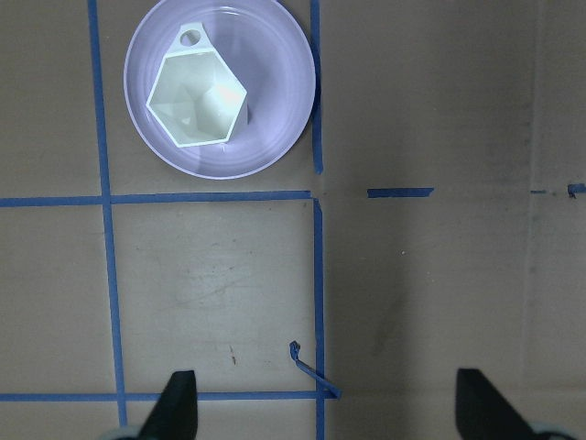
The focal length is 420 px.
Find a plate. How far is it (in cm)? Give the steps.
Pixel: (255, 34)
Opposite edges: (124, 89), (314, 89)
Apparent span = 314 − 124 = 190 px
True span ≈ 20.1 cm
Depth = focal length × true span / apparent span = 420 × 20.1 / 190 = 44.4 cm
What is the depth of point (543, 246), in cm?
48.3
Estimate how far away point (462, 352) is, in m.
0.501
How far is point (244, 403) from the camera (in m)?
0.515
